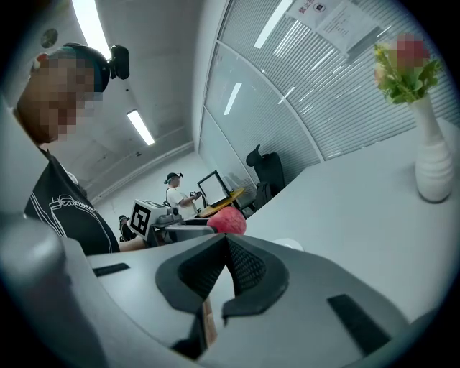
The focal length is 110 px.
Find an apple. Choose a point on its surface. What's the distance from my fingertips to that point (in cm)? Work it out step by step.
Where the fingertips would meet: at (222, 232), depth ~ 10.7 cm
Apple: at (228, 222), depth ~ 17.2 cm
Forward = object depth - fingertip depth = 17.2 - 10.7 = 6.5 cm
Right of the fingertips ~ 0.5 cm
Down from the fingertips ~ 1.4 cm
Straight-line distance = sqrt(forward**2 + right**2 + down**2) = sqrt(6.5**2 + 0.5**2 + 1.4**2) = 6.7 cm
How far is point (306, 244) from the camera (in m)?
0.24
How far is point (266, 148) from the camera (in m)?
1.17
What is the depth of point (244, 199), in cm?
244.5
